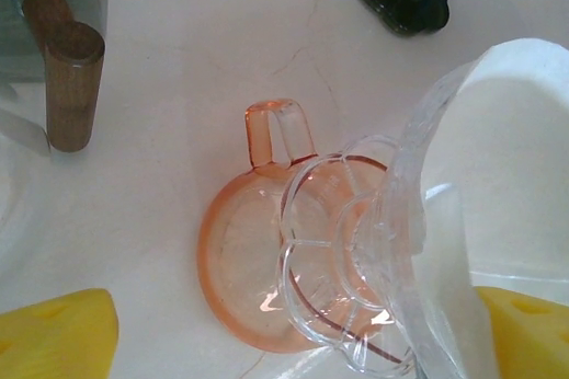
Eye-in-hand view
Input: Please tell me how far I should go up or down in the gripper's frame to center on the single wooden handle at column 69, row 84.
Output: 2.5cm up.
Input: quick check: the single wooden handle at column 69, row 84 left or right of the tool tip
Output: left
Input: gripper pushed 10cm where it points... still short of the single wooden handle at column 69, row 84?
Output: Nope.
